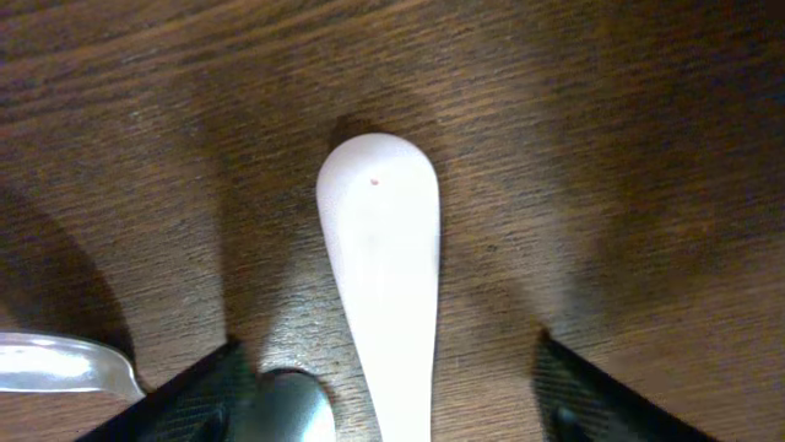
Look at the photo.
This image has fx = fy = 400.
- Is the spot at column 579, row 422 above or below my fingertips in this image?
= Below
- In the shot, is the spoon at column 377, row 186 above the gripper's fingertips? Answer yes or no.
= Yes
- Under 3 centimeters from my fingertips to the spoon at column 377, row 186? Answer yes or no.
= No
